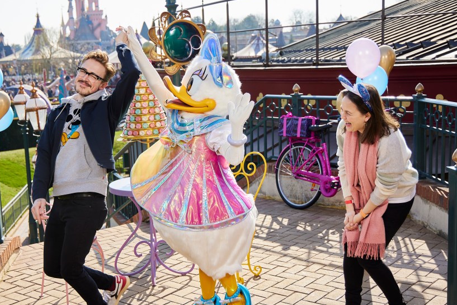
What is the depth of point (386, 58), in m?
6.234
